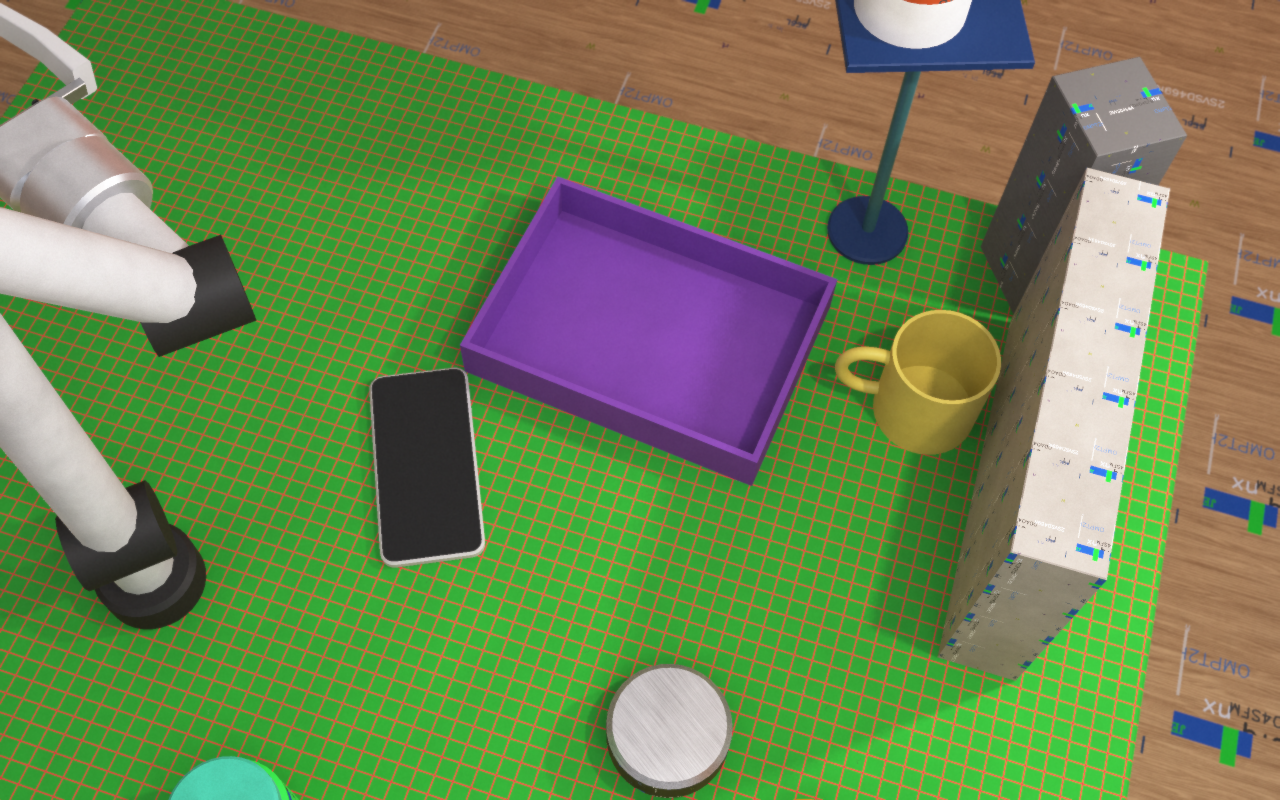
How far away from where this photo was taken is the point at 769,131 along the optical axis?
7.884 ft

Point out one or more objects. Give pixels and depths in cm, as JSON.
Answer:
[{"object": "tray", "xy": [650, 328], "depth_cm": 110.4}, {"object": "phone", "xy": [425, 468], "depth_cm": 103.6}]

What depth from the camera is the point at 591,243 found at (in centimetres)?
114.1

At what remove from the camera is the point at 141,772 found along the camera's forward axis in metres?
0.935

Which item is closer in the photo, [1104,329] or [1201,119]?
[1104,329]

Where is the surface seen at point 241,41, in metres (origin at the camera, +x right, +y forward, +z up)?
(-0.359, 1.240, 0.323)

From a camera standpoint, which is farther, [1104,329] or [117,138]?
[117,138]

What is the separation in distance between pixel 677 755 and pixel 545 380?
0.972ft

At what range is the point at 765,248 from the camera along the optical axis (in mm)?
1146

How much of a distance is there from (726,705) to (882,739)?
116 mm

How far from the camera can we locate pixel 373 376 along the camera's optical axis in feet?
3.549

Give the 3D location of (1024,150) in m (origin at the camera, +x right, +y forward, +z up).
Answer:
(0.288, 1.031, 0.187)

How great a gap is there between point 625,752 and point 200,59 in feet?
2.400

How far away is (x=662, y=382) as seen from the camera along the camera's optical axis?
1.081 metres

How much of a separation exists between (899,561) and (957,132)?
1.555 m

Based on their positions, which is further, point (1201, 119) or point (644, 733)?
point (1201, 119)

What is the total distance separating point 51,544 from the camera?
101.1 cm

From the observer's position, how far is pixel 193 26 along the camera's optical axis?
1.247 m
